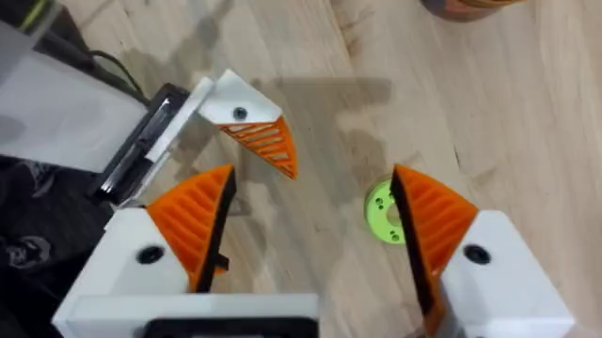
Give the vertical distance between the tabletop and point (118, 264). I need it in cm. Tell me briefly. Relative to the tabletop, the height of point (118, 264) is 35.6 centimetres.
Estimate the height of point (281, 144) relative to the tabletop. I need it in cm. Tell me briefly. Relative to the tabletop, the height of point (281, 144) is 16.7 centimetres.
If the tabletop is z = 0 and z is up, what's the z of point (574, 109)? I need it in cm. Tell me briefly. Point (574, 109) is 0.0 centimetres above the tabletop.
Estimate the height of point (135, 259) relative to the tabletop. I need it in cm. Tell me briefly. Relative to the tabletop, the height of point (135, 259) is 35.4 centimetres.
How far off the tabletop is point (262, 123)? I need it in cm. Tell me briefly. Point (262, 123) is 17.4 centimetres above the tabletop.
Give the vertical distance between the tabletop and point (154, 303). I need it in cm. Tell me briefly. Point (154, 303) is 37.0 centimetres above the tabletop.
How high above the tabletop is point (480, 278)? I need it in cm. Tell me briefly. Point (480, 278) is 36.6 centimetres above the tabletop.
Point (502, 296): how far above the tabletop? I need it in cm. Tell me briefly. Measured up from the tabletop, point (502, 296) is at 37.1 centimetres.
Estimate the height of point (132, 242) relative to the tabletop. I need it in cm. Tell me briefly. Point (132, 242) is 34.8 centimetres above the tabletop.
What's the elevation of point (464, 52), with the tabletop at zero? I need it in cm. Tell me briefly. Relative to the tabletop, the height of point (464, 52) is 0.0 centimetres.
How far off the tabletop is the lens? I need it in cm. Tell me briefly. The camera is 44.2 centimetres above the tabletop.
